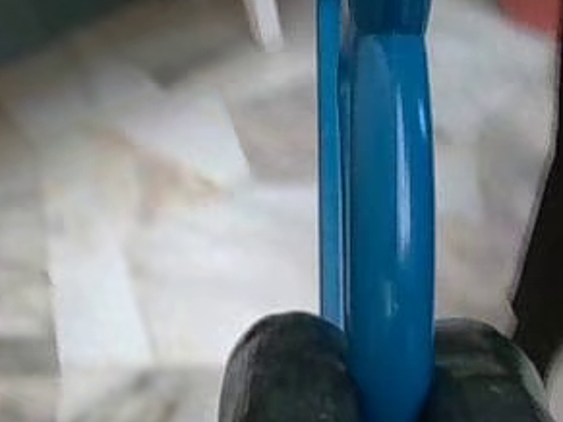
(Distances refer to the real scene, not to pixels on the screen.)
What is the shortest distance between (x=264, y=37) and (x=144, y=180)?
330 mm

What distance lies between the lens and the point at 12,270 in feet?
3.464

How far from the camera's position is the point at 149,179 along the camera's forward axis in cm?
113.6

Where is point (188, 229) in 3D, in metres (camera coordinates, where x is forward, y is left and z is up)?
(1.055, 0.122, -0.027)

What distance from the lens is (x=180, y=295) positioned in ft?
3.221

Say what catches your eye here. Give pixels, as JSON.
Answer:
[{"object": "blue hanger", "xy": [389, 206]}]

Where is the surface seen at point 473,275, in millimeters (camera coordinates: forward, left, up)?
(936, -234, -79)

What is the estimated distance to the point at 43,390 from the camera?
916 mm

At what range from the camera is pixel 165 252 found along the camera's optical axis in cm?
103.5

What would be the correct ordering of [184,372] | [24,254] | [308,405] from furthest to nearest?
[24,254] → [184,372] → [308,405]

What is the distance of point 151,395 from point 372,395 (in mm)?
853

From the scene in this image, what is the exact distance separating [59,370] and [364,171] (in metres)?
0.916

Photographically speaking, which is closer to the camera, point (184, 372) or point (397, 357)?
point (397, 357)

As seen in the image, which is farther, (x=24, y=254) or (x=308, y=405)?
(x=24, y=254)

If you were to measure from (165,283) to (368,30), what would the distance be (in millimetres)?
934

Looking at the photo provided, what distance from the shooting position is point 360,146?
81 millimetres

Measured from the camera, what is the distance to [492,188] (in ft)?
3.372

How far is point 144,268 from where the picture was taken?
1.021 m
